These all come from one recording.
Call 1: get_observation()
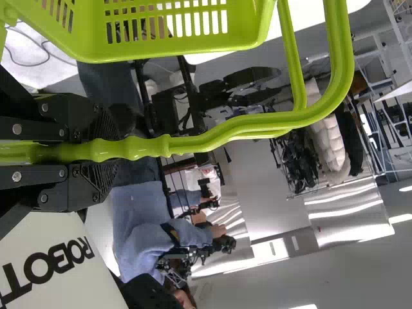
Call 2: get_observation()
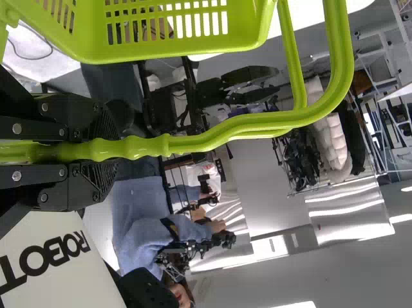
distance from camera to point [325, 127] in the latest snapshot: 3.05 m
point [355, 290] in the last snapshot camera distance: 2.85 m
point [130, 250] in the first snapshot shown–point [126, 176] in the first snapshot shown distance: 0.30 m
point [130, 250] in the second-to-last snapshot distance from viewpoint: 0.98 m
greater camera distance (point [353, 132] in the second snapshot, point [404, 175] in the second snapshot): point [404, 175] in the second snapshot
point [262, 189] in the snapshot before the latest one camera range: 4.58 m
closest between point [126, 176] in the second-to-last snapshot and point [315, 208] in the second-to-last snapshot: point [126, 176] in the second-to-last snapshot
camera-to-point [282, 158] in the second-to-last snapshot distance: 3.25 m
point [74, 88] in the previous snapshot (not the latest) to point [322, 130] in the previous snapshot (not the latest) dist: 2.77 m
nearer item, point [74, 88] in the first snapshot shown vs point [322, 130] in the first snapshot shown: point [74, 88] in the first snapshot shown
